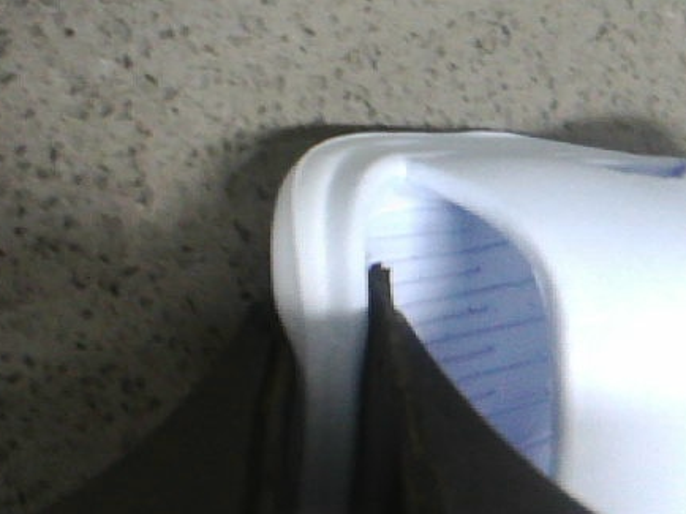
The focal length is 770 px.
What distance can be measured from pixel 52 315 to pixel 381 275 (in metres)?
0.052

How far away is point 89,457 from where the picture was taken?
124 millimetres

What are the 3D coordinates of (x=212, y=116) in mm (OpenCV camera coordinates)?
(-22, -24, 131)

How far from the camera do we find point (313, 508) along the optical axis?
0.382 feet

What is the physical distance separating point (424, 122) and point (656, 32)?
8.3 cm

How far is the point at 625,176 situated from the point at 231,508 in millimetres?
119

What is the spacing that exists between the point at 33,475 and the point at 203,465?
5.6 centimetres

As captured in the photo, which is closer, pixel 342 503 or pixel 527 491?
pixel 527 491

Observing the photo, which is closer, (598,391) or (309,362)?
(309,362)

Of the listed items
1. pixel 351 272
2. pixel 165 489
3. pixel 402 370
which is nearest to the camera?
pixel 165 489

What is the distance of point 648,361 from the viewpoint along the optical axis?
0.475ft

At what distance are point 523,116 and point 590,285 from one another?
0.049m

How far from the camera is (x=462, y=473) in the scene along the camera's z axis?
0.078 meters

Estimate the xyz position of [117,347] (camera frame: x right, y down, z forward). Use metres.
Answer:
(-0.036, 0.014, 0.126)

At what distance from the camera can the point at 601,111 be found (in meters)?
0.189

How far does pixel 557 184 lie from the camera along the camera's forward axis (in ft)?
0.491

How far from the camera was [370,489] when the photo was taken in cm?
10.2

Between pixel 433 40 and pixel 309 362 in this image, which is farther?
pixel 433 40

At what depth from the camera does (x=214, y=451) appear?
0.262ft

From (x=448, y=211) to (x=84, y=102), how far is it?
2.71 inches

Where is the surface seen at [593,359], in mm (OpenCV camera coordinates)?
(45, 18, 143)

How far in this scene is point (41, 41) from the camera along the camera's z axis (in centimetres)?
11.5

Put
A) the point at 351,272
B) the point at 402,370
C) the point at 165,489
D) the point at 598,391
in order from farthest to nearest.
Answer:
the point at 598,391
the point at 351,272
the point at 402,370
the point at 165,489
